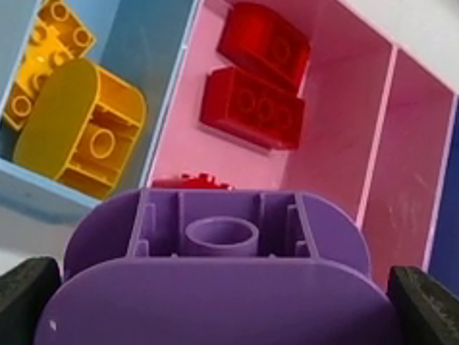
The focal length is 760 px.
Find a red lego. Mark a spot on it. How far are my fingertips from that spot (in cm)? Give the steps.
Where the fingertips would meet: at (222, 281), depth ≈ 14.9 cm
Red lego: at (245, 106), depth ≈ 44.7 cm
Forward = object depth - fingertip depth = 44.7 - 14.9 = 29.8 cm
Right of the fingertips ≈ 0.3 cm
Down from the fingertips ≈ -6.9 cm
Total distance = √(forward² + right² + down²) = √(29.8² + 0.3² + (-6.9)²) = 30.6 cm
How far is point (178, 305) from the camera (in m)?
0.117
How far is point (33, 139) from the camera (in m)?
0.338
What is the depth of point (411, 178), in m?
0.518
